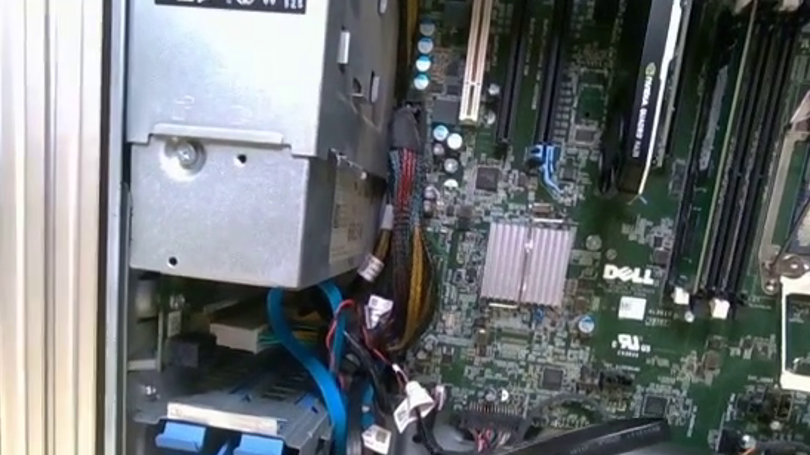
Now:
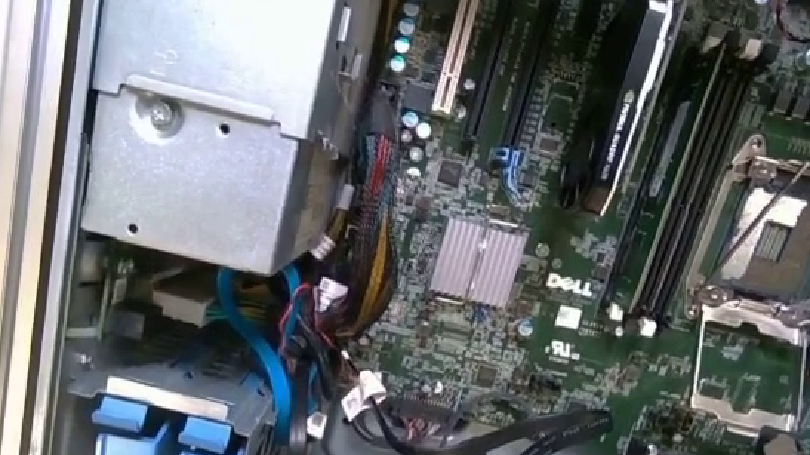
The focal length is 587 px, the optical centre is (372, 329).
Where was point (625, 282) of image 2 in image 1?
[687, 263]
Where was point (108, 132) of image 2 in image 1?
[143, 177]
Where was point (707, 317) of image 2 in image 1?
[788, 290]
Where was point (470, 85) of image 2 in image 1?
[494, 89]
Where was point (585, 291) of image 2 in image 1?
[646, 278]
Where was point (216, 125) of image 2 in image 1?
[235, 156]
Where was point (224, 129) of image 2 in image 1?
[242, 159]
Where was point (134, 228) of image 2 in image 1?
[173, 261]
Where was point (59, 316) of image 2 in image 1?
[118, 350]
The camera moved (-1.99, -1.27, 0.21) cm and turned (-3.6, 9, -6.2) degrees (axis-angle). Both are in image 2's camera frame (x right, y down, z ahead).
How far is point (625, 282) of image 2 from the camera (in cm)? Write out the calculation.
In image 1: (687, 263)
Lens distortion: small
Corrected for the turn = (687, 263) rotated by (3.6, -9, 6.2) degrees = (585, 259)
Shift in x = 585 - 625 = -40 px
Pixels from centre = 585 - 372 = 213 px
Depth = (focal length * move right - pixels from centre * move ahead) / shift = (587 * (-1.99) - 213 * 0.21) / (-40) = (-1168.13 - 44.73) / (-40) = -1212.86 / (-40) = 30.3 cm
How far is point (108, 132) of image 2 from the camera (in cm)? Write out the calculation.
In image 1: (143, 177)
Lens distortion: small
Corrected for the turn = (143, 177) rotated by (3.6, -9, 6.2) degrees = (45, 92)
Shift in x = 45 - 108 = -63 px
Pixels from centre = 45 - 372 = -327 px
Depth = (focal length * move right - pixels from centre * move ahead) / shift = (587 * (-1.99) - (-327) * 0.21) / (-63) = (-1168.13 - (-68.67)) / (-63) = -1099.46 / (-63) = 17.5 cm
